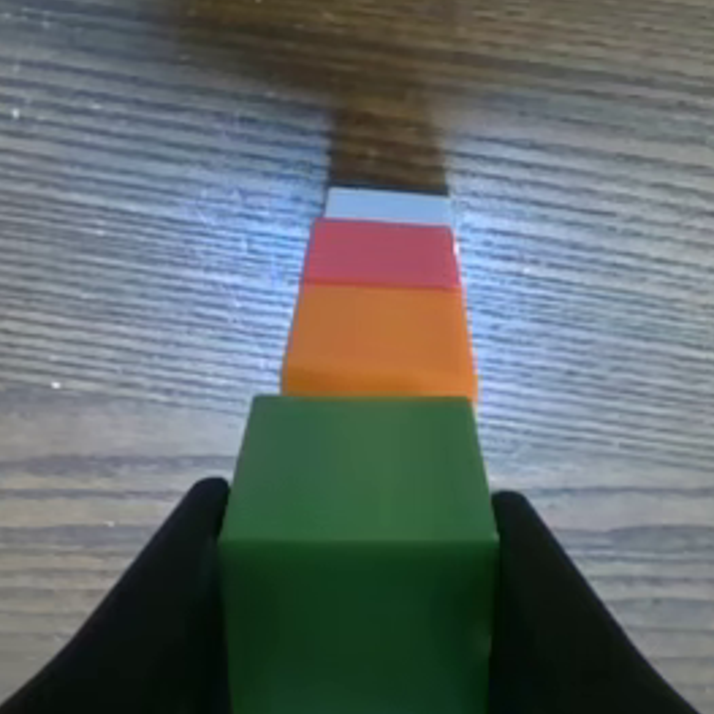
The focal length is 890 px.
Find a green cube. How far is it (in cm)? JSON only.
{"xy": [362, 528], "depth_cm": 8.3}
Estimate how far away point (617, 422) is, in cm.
20.7
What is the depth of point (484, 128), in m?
0.181
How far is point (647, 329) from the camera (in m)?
0.197
